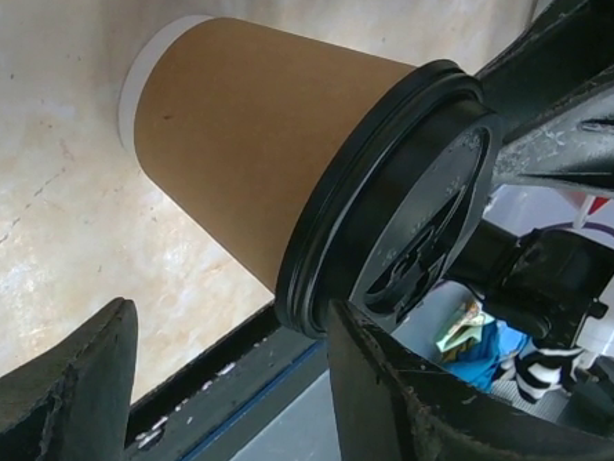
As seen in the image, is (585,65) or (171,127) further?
(585,65)

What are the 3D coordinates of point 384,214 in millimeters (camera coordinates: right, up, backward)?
(18, 4, -145)

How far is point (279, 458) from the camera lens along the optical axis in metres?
0.558

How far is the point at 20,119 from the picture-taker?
170mm

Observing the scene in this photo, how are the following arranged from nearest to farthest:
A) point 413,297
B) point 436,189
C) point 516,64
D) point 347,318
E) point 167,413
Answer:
point 347,318 → point 436,189 → point 413,297 → point 516,64 → point 167,413

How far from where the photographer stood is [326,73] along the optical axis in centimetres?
16.4

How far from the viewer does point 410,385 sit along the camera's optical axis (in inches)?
3.63

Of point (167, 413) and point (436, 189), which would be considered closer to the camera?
point (436, 189)

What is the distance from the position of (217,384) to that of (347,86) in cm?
26.6

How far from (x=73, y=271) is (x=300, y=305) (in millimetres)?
112

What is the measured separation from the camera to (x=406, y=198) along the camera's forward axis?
146 millimetres

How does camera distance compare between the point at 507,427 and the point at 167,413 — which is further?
the point at 167,413

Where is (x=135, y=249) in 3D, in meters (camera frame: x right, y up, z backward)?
(-0.073, -0.008, -0.246)

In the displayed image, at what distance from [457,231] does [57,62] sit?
0.439 feet

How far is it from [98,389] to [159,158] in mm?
104

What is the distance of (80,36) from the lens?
0.567 feet

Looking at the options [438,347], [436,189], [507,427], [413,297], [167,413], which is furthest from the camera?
[438,347]

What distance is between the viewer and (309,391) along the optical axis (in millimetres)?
526

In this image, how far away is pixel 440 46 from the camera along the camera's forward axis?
39.0cm

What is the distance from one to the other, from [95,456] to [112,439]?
0.041 feet

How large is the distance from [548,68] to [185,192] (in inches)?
5.47

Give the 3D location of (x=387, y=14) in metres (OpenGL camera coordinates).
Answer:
(0.040, 0.111, -0.315)

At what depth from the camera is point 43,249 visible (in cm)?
20.3
